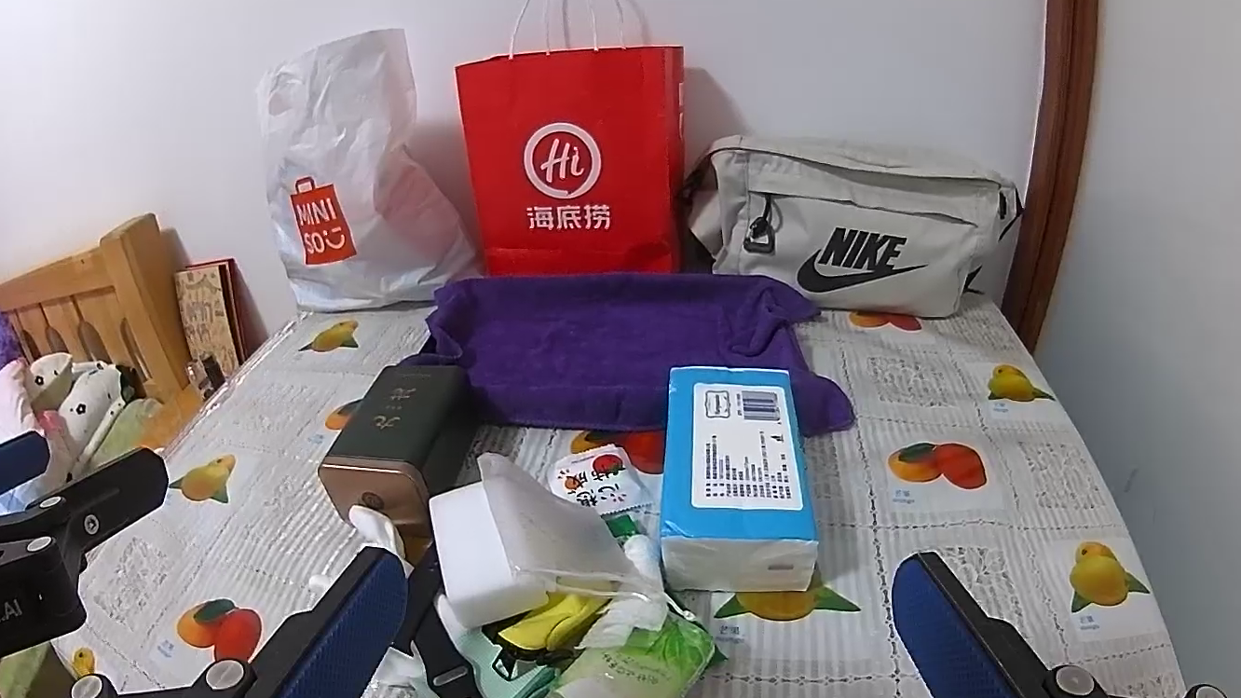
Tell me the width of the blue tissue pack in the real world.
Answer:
8.5 centimeters.
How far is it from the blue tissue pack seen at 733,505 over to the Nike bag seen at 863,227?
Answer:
37.7 centimeters.
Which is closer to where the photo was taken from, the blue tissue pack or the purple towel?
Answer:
The blue tissue pack.
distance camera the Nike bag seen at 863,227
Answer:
55.6 centimeters.
